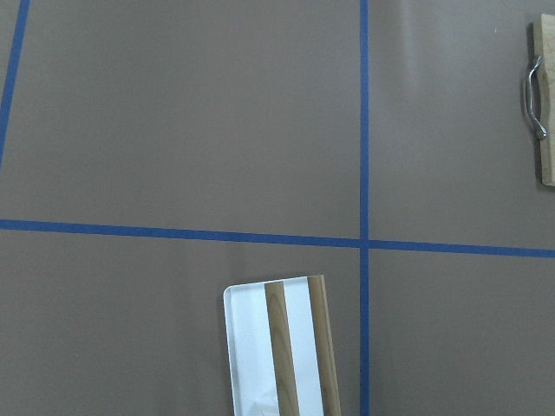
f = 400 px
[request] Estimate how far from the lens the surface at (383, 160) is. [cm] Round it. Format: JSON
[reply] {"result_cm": 48}
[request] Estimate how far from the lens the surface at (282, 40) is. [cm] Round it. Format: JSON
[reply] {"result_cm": 49}
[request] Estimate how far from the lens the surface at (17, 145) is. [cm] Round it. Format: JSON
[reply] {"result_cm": 42}
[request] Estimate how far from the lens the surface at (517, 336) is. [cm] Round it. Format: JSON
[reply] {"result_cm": 47}
